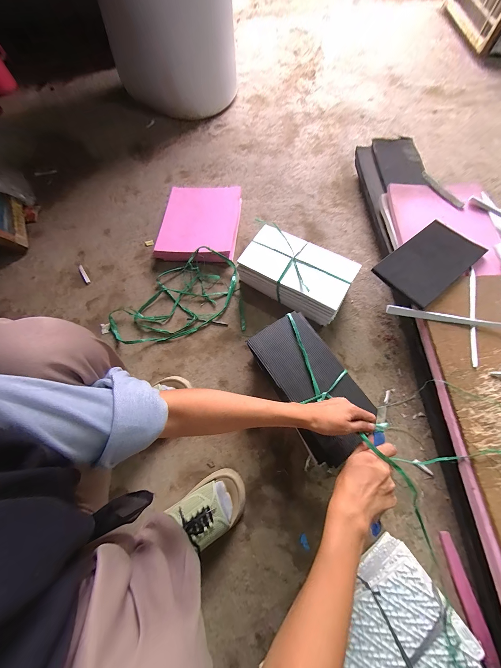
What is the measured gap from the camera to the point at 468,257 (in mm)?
581

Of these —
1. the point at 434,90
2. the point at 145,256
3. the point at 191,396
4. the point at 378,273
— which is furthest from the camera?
the point at 434,90

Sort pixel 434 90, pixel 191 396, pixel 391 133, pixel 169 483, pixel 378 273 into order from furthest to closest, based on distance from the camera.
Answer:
pixel 434 90 → pixel 391 133 → pixel 378 273 → pixel 169 483 → pixel 191 396

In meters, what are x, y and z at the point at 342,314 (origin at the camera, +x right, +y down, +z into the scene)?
(0.267, -0.055, 0.642)

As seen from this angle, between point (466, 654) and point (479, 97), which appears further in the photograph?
point (479, 97)

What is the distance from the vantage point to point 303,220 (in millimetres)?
780

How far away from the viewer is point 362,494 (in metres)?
0.300

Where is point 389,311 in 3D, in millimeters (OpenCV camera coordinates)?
(338, -56, 541)

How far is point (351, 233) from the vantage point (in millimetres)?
750

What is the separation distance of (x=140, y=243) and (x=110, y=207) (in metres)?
0.235

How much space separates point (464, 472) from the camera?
16.61 inches

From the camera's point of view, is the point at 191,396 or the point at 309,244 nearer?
the point at 191,396

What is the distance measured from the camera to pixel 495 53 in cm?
110.4

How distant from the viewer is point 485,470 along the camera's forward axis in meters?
0.411

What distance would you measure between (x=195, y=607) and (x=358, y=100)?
1705 millimetres

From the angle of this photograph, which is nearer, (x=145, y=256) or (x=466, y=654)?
(x=466, y=654)

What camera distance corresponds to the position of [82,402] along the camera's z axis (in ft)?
0.699

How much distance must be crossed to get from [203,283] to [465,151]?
3.773ft

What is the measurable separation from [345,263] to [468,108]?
3.833 ft

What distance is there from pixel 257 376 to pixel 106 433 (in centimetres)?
40.5

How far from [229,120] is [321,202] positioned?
674 millimetres

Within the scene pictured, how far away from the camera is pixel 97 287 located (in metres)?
0.726

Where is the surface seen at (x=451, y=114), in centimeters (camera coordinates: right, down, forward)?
(88.9, -97.1, 98.0)
